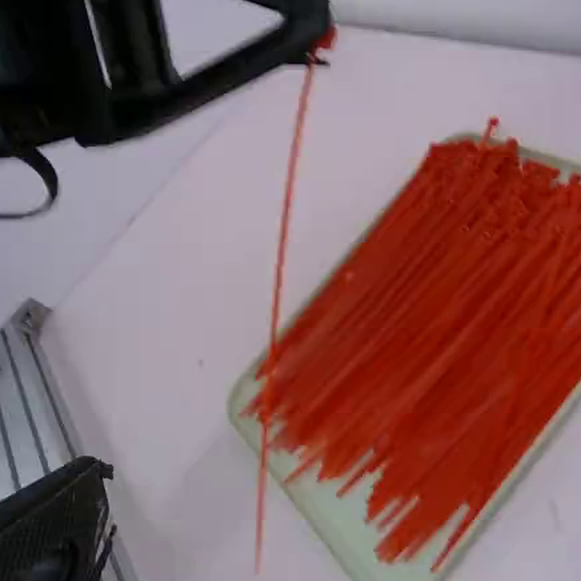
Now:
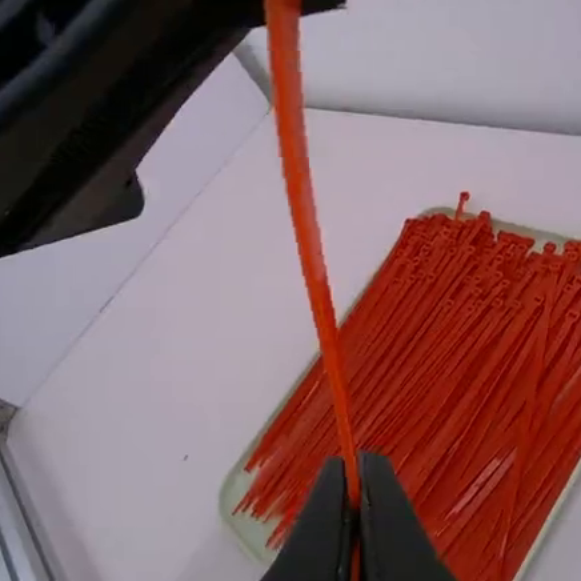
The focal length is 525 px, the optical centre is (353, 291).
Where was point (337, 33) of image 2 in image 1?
out of view
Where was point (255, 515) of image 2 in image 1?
[259, 420]
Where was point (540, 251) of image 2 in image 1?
[565, 182]
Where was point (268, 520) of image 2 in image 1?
[271, 426]
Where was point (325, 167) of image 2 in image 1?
[356, 87]
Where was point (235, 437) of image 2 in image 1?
[247, 347]
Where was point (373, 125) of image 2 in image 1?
[409, 46]
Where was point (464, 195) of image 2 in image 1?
[493, 120]
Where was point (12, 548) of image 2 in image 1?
[41, 431]
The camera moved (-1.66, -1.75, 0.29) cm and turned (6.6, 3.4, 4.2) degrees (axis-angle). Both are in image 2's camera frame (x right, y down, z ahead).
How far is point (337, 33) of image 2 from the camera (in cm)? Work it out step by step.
In image 1: out of view, so can't triangulate
Depth: about 67.2 cm
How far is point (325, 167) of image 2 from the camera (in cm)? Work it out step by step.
In image 1: (356, 87)
Lens distortion: small
Without the rotation = (356, 87) rotated by (-6.6, -3.4, -4.2) degrees = (313, 155)
Shift in x = 313 - 325 = -12 px
Pixels from centre = 313 - 353 = -40 px
Depth = (focal length * move right - pixels from centre * move ahead) / shift = (525 * (-1.66) - (-40) * 0.29) / (-12) = (-871.5 - (-11.6)) / (-12) = -859.9 / (-12) = 71.7 cm
